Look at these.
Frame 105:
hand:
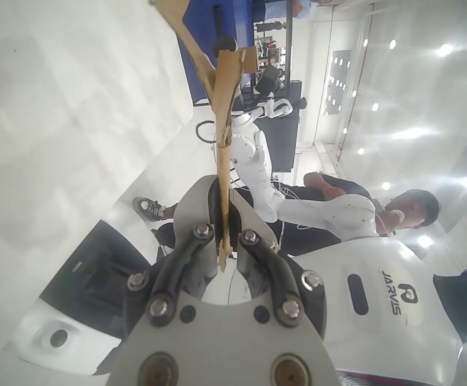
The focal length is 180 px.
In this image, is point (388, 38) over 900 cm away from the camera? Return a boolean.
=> false
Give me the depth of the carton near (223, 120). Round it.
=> I'd say 10 cm.
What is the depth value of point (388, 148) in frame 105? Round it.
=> It's 443 cm away.
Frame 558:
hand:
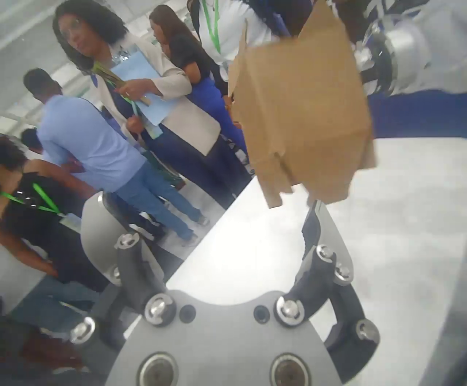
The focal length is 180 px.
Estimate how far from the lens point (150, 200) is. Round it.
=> Estimated at 135 cm.
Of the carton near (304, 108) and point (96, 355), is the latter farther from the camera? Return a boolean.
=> false
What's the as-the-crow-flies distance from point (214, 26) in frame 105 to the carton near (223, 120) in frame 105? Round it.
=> Roughly 67 cm.
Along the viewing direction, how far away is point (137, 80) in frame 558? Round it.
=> Somewhere near 79 cm.
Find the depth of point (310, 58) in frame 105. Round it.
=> It's roughly 533 cm from the lens.
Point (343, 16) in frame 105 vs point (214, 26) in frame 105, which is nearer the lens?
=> Point (214, 26) in frame 105 sits closer.
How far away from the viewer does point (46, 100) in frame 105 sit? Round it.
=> Its depth is about 20 cm.
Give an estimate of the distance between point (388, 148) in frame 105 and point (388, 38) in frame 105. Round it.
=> Around 284 cm.
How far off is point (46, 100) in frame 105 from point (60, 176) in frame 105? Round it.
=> It comes to 9 cm.
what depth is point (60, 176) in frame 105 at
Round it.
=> Roughly 22 cm from the viewpoint.
